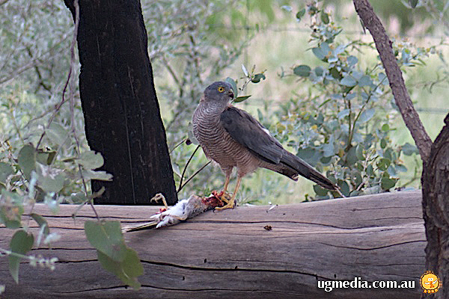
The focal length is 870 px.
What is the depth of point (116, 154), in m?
1.997
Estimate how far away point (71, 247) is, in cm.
172.7
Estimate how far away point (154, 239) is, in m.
1.727
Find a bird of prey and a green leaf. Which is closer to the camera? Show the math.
Bird of prey: at (243, 141), depth ≈ 204.9 cm
Green leaf: at (20, 248), depth ≈ 139.9 cm
Depths: 139.9 < 204.9
Answer: green leaf
